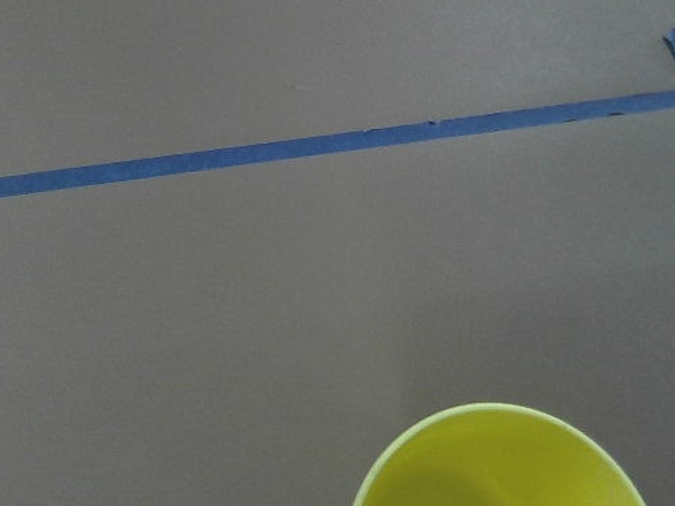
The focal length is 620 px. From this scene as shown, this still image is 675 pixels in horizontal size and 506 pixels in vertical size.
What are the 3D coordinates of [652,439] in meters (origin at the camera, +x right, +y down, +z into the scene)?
(0.121, 0.072, 0.243)

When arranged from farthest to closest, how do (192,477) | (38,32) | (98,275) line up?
(38,32), (98,275), (192,477)

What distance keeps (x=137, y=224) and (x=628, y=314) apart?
0.21 metres

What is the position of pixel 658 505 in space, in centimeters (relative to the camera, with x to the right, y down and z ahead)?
(11.9, 9.3, 23.4)

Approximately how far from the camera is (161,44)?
0.976 feet

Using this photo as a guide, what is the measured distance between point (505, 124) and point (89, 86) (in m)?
0.19

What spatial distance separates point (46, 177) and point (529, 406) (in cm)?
22.2

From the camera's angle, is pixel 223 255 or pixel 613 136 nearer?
pixel 223 255

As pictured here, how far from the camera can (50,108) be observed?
281 mm

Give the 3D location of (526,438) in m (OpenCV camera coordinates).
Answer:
(0.059, 0.058, 0.198)

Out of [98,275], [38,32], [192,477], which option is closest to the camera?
[192,477]

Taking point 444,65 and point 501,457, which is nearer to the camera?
point 501,457

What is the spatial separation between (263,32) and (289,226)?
104 mm

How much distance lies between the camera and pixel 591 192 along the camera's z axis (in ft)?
0.93

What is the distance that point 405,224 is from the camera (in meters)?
0.27

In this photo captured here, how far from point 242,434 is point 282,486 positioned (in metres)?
0.02

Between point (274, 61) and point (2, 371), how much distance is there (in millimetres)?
180

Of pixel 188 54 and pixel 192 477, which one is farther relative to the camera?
pixel 188 54

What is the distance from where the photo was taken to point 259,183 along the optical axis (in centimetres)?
27.3

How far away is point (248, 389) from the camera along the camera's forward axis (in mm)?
240

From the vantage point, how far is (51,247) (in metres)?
0.26

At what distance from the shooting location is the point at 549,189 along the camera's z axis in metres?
0.28

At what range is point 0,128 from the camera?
0.903 ft
